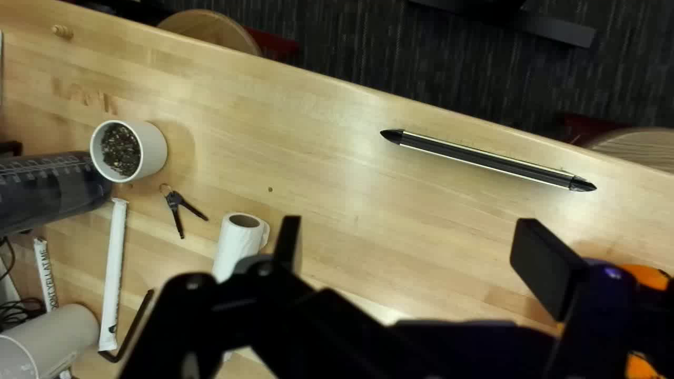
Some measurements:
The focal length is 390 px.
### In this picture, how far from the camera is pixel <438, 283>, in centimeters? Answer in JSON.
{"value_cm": 49.3}

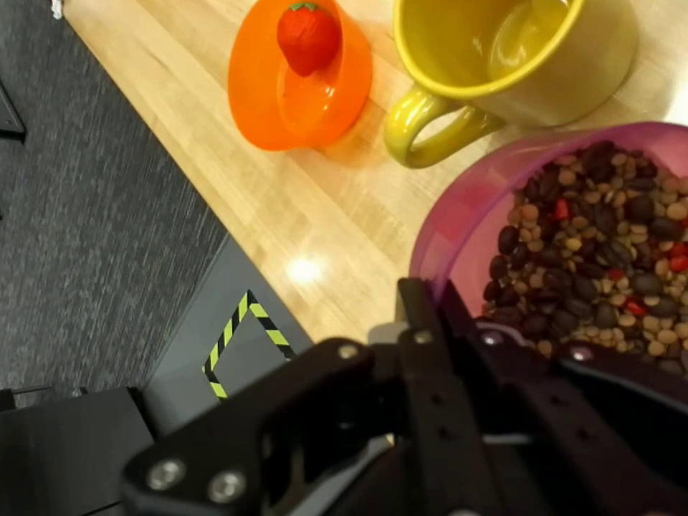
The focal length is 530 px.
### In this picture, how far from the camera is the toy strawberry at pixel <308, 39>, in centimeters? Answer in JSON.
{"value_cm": 37.1}

